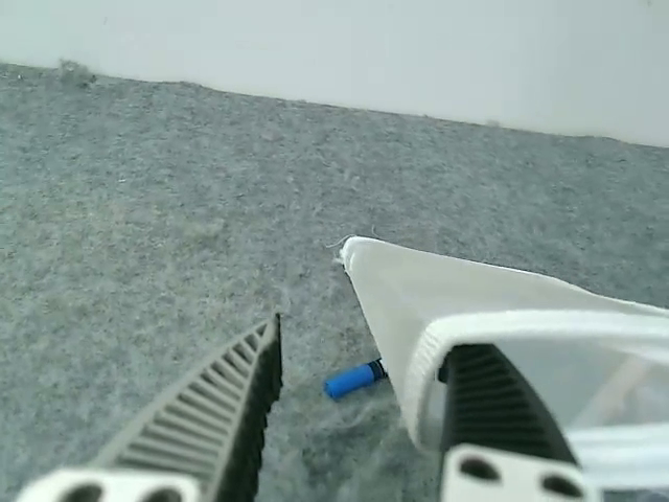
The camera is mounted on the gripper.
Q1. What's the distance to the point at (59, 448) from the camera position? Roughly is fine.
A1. From the viewpoint of this photo, the point at (59, 448) is 20 cm away.

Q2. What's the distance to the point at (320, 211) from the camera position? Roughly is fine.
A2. From the viewpoint of this photo, the point at (320, 211) is 30 cm away.

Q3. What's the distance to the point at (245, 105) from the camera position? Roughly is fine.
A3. From the viewpoint of this photo, the point at (245, 105) is 37 cm away.

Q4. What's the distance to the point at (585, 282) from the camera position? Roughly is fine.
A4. From the viewpoint of this photo, the point at (585, 282) is 29 cm away.

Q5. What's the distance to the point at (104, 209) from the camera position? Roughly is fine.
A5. From the viewpoint of this photo, the point at (104, 209) is 29 cm away.

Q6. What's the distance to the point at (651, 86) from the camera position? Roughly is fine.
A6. From the viewpoint of this photo, the point at (651, 86) is 41 cm away.

